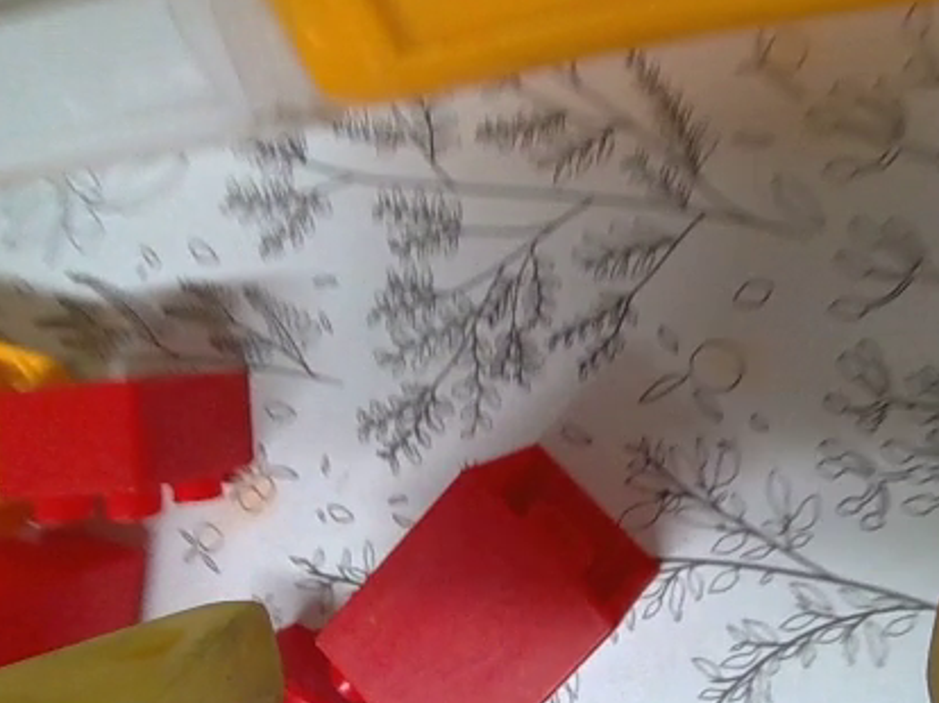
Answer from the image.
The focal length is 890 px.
TCP lateral offset to the red lego at pixel 486,608:
left 1.7 centimetres
range to the red lego at pixel 486,608:
12.8 centimetres
